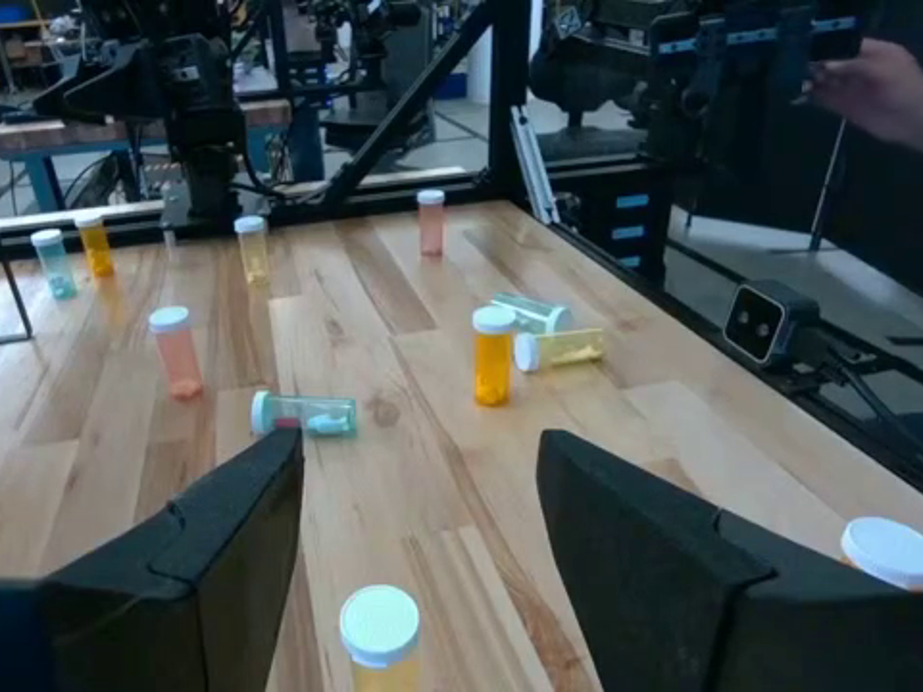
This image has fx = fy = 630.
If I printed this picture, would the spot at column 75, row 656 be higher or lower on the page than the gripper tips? lower
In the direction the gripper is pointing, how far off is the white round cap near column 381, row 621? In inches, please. 2.5 inches
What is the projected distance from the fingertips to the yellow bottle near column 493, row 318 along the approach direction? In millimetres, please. 269 millimetres
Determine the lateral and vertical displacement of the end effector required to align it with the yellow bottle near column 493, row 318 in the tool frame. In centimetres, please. 6.1 centimetres right, 5.6 centimetres down
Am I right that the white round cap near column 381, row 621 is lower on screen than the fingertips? yes
